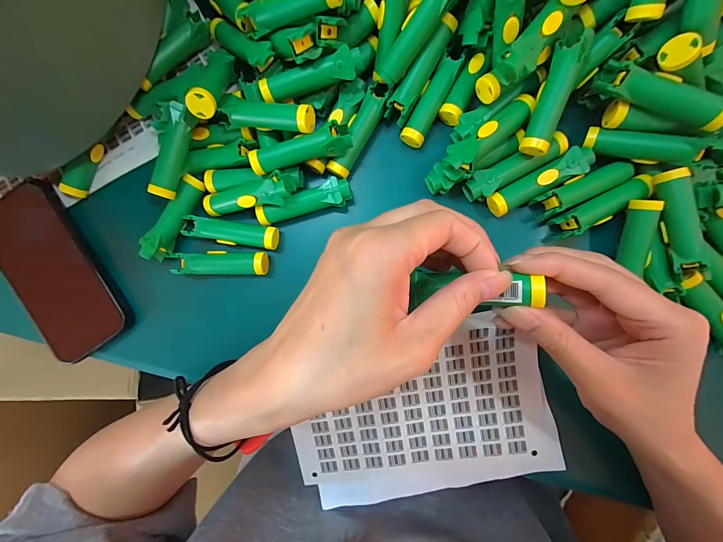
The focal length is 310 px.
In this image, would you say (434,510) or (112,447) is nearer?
(112,447)

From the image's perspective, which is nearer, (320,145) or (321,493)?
(320,145)

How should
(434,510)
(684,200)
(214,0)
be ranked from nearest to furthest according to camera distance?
(684,200) → (214,0) → (434,510)

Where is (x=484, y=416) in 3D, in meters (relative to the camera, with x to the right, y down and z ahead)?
(0.102, 0.121, 0.258)

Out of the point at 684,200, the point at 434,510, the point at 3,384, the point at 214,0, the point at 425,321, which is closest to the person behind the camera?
the point at 425,321

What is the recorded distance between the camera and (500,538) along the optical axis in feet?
0.86

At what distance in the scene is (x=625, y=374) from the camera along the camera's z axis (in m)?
0.16

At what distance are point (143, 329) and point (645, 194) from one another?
0.47m

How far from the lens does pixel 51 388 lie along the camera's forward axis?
64.2cm

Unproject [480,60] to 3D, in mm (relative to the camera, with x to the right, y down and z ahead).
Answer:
(94, -165, 243)

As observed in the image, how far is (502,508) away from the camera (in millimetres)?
288

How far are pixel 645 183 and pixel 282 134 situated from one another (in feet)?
0.95

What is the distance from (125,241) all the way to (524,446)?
40.9cm

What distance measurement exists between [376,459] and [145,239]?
0.28 meters

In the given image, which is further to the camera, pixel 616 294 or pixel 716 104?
pixel 716 104

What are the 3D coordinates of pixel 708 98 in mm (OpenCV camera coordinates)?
(222, -110, 198)

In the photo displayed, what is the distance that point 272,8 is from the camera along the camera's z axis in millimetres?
226

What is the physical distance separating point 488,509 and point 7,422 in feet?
2.82

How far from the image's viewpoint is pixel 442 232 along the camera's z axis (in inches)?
5.63

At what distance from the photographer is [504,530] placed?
268 millimetres

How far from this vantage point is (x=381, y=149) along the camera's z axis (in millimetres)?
273

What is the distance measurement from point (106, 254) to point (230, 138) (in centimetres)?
16.6

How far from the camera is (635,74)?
0.20 meters
